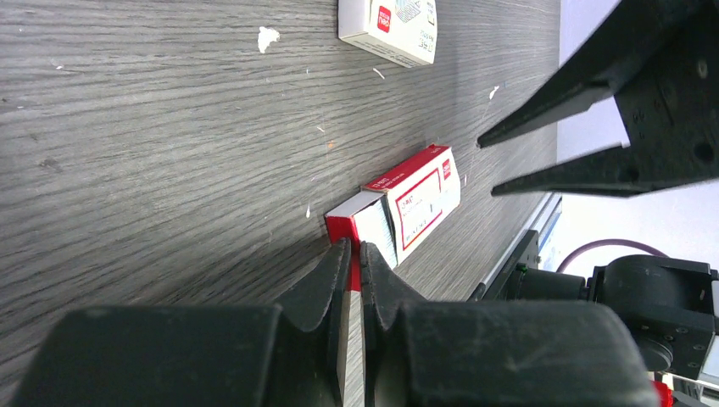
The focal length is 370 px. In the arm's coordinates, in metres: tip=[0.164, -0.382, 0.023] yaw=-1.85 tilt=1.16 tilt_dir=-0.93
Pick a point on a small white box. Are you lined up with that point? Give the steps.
Small white box: at (387, 27)
Where the gripper would land if it went straight down: (334, 247)
Gap right in the picture ≈ 0.009 m
Gap up in the picture ≈ 0.089 m
Picture right, in the arm's axes = (cos(yaw), sin(yaw)) = (cos(-1.85), sin(-1.85)) = (-0.276, -0.961)
Picture up, in the arm's axes = (-sin(yaw), cos(yaw)) = (0.961, -0.276)
Move = gap right · picture right + gap up · picture up = 0.009 · (-0.276, -0.961) + 0.089 · (0.961, -0.276) = (0.083, -0.033) m
Target = tip + move = (0.164, -0.382) + (0.083, -0.033) = (0.247, -0.415) m
Length of the move = √(0.083² + (-0.033)²) = 0.089 m
Lined up (within 0.02 m)? 0.089 ≥ 0.02, so no
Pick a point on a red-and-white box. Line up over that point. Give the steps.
Red-and-white box: at (392, 214)
Where the gripper would land if it went straight down: (334, 247)
Gap right in the picture ≈ 0.019 m
Gap up in the picture ≈ 0.014 m
Picture right, in the arm's axes = (cos(yaw), sin(yaw)) = (cos(-1.85), sin(-1.85)) = (-0.276, -0.961)
Picture up, in the arm's axes = (-sin(yaw), cos(yaw)) = (0.961, -0.276)
Move = gap right · picture right + gap up · picture up = 0.019 · (-0.276, -0.961) + 0.014 · (0.961, -0.276) = (0.008, -0.022) m
Target = tip + move = (0.164, -0.382) + (0.008, -0.022) = (0.172, -0.404) m
Length of the move = √(0.008² + (-0.022)²) = 0.023 m
Lined up to begin with (within 0.02 m)? 0.023 ≥ 0.02, so no
